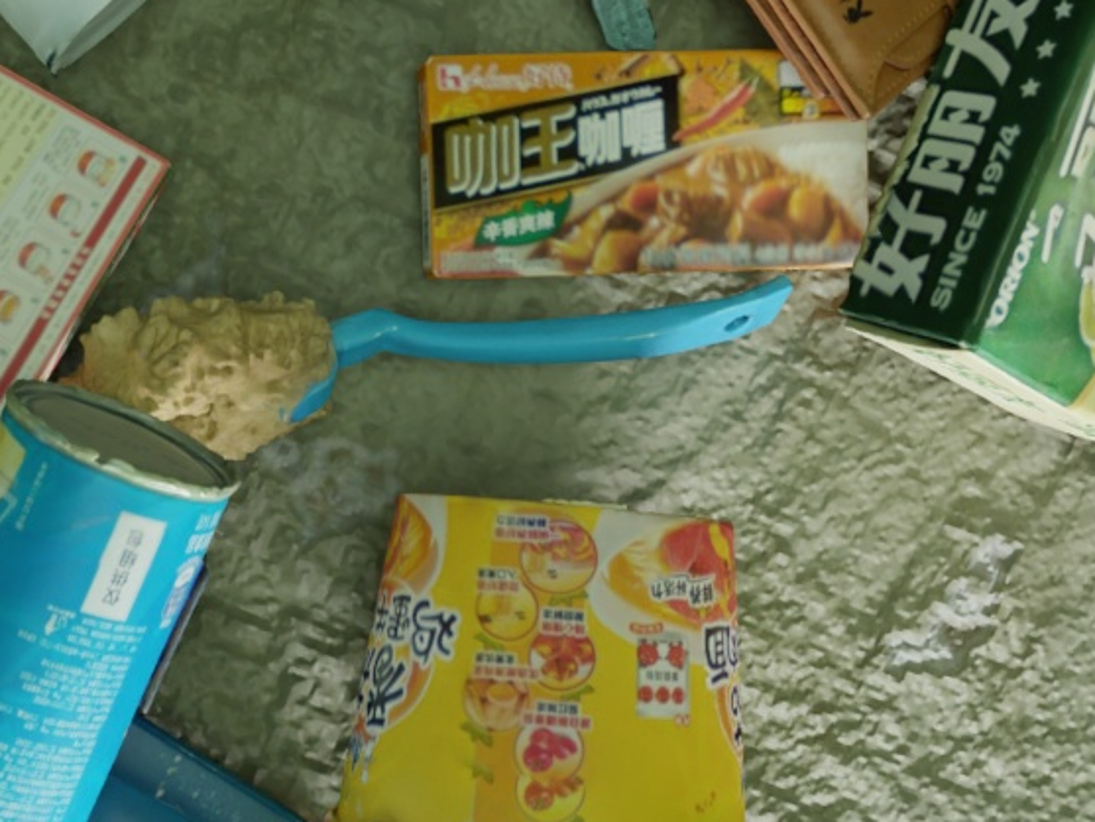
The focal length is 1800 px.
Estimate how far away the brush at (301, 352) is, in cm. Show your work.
Edges: (60, 357), (749, 334)
Actual span parallel to the image plane ~ 22.7 cm
Apparent span = sqrt((749 - 60)**2 + (357 - 334)**2) = 689 px
Depth = focal length * actual span / apparent span = 1800 * 22.7 / 689 = 59.3 cm
